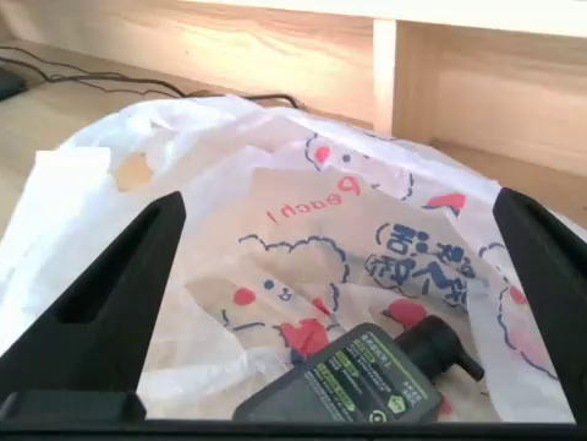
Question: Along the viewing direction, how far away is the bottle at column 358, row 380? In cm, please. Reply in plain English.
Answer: The distance from the camera to the bottle at column 358, row 380 is 21.7 cm.

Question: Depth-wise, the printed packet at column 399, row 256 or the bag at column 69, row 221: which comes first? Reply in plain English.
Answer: Checking the printed packet at column 399, row 256 against the bag at column 69, row 221, the one with less depth is the bag.

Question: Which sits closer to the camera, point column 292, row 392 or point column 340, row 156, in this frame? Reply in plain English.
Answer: When point column 292, row 392 and point column 340, row 156 are compared by distance to the camera, the closer is point column 292, row 392.

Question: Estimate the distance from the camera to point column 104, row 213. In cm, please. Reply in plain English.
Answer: From the lens, point column 104, row 213 is about 17.4 cm away.

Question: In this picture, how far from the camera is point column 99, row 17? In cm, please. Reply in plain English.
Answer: The picture puts point column 99, row 17 at a depth of 68.4 cm.

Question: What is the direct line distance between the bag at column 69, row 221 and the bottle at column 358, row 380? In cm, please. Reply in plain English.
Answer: The vector from the bag at column 69, row 221 to the bottle at column 358, row 380 has a length of 16.2 cm.

